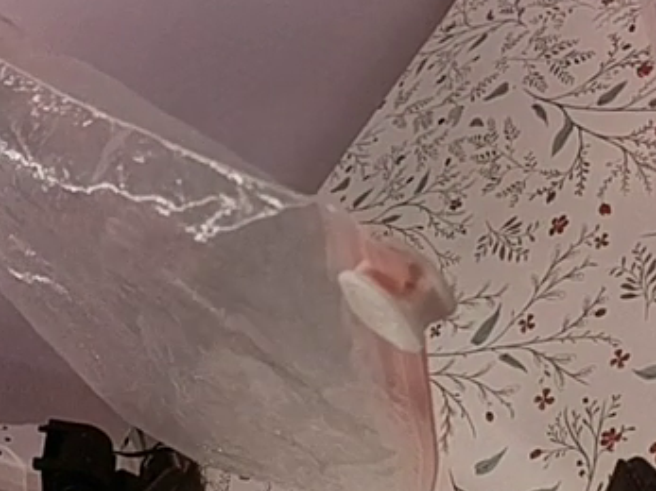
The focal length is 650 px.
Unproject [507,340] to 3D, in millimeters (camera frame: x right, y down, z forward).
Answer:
(122, 67, 429)

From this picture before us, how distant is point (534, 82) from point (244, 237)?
49.8cm

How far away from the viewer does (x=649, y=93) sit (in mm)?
441

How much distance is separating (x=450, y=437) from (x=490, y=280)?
0.12 metres

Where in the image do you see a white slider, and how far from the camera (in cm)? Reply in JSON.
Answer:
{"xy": [390, 304], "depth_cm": 13.7}

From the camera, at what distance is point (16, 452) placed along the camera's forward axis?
0.54m

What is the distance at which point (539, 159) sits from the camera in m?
0.50

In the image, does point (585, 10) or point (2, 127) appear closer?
point (2, 127)

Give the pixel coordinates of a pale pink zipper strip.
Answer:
(422, 418)

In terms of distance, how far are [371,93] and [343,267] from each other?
2.459 ft

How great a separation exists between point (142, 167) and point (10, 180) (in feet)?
0.21

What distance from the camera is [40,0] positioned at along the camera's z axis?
659 millimetres

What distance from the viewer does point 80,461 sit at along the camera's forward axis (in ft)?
1.84

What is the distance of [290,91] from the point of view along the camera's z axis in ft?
2.66

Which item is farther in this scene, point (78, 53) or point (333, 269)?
point (78, 53)

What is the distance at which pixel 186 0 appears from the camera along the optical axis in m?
0.73

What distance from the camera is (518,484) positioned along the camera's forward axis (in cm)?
35.8

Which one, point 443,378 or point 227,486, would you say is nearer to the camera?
point 443,378

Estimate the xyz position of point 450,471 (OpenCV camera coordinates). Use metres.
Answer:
(0.078, 0.150, 0.404)
